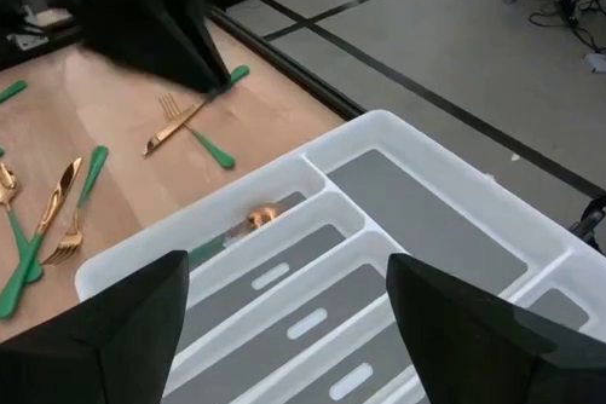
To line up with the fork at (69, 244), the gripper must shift left.
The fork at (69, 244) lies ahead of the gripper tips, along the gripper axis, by 29.1 cm.
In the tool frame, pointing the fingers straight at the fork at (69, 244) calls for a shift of 21.5 cm to the left and 14.8 cm down.
